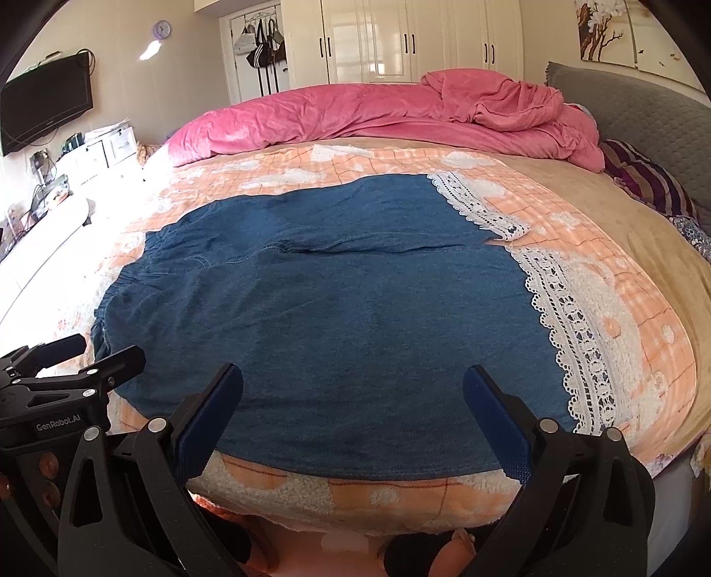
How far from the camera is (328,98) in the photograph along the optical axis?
74.1 cm

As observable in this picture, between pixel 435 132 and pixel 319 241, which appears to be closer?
pixel 319 241

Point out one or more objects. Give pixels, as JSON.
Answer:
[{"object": "striped pillow", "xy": [644, 178]}, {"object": "TV", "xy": [44, 107]}, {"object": "lace hems", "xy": [573, 329]}]

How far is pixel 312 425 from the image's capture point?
0.149 metres

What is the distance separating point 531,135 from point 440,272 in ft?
2.567

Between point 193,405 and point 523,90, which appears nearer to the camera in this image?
point 193,405

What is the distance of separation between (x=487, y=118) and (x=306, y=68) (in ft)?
7.494

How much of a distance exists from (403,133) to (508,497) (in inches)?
33.89

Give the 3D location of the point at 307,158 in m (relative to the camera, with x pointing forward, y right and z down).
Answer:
(0.569, -0.105, -0.308)

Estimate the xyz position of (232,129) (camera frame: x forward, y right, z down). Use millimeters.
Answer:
(753, -417, -564)

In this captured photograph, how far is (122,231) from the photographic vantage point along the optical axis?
0.415 meters

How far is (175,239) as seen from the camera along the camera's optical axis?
0.981ft

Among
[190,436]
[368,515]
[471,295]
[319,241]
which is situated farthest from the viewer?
[319,241]

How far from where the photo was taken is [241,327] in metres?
0.202

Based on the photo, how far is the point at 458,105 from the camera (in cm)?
65.8

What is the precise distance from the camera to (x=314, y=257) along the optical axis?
25.4 cm

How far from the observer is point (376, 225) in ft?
0.988

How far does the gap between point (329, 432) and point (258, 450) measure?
4.6 centimetres
